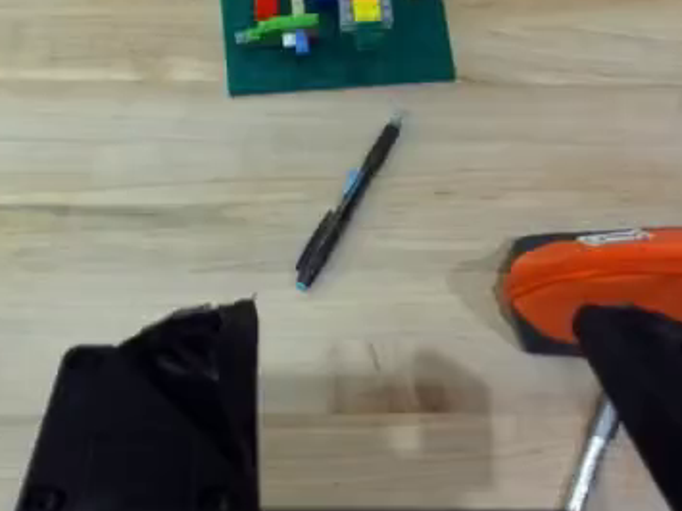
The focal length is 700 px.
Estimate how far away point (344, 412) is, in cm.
43.9
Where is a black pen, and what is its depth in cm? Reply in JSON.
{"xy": [346, 204], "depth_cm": 46.4}
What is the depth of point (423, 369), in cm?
44.6
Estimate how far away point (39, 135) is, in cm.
48.1
